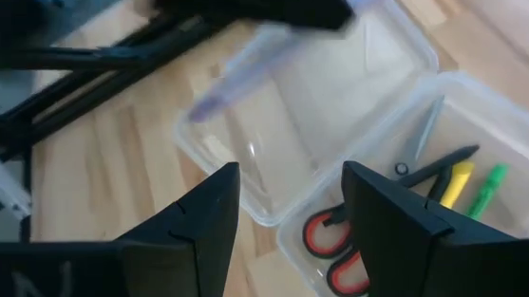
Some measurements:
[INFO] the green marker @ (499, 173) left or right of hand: Right.
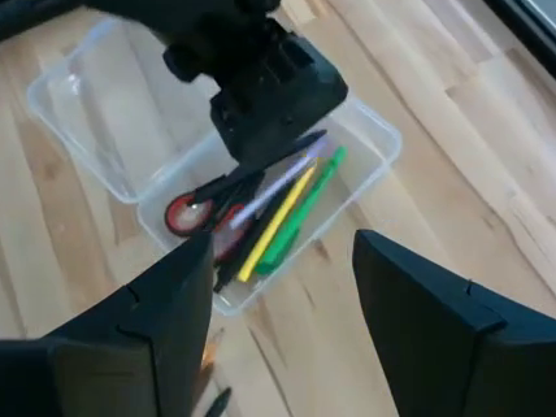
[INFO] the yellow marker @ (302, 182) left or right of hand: Right.
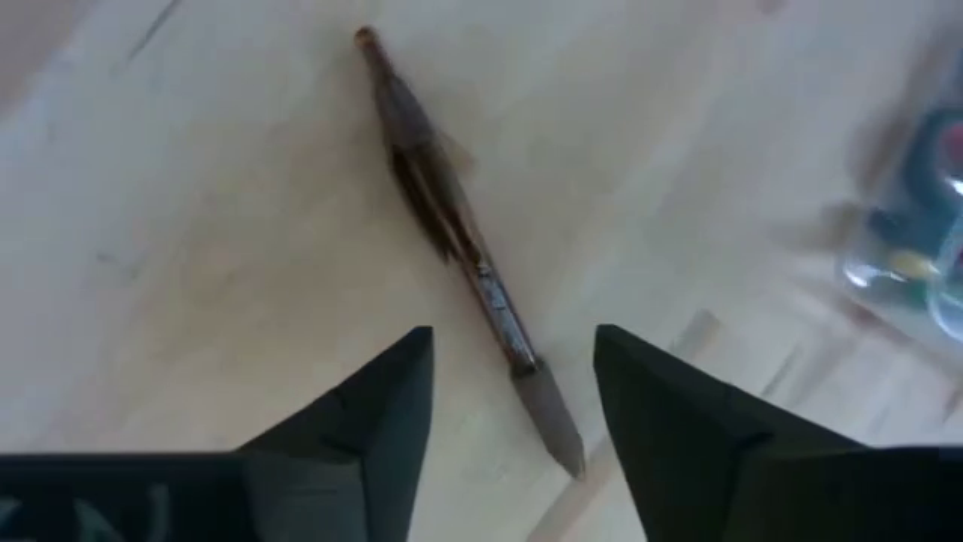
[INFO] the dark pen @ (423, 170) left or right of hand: Left.
